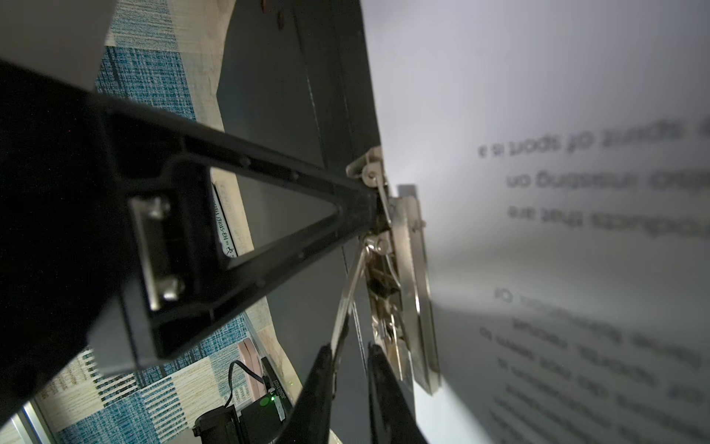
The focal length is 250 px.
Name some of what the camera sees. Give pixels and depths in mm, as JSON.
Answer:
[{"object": "metal clip", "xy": [411, 288], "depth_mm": 91}]

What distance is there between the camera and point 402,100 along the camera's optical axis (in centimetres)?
7.1

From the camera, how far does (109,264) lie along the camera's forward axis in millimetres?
64

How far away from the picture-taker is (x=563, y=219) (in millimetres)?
50

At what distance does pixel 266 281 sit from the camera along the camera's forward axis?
86mm

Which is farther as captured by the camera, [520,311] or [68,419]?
[68,419]

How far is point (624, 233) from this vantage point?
0.044 metres

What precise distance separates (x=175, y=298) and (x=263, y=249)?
3.0 cm

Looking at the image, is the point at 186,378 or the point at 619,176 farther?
the point at 186,378

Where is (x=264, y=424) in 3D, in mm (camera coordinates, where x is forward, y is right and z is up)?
(399, -138, -307)

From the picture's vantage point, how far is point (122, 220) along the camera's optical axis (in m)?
0.061

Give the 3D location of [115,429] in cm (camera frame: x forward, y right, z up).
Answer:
(56.7, -53.7, -44.7)

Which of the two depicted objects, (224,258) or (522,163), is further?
(224,258)

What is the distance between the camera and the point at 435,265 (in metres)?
0.082

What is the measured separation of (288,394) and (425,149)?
0.439 metres

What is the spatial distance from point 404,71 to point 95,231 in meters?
0.087

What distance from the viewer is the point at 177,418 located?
0.636m

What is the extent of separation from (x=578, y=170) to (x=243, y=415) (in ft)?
1.679
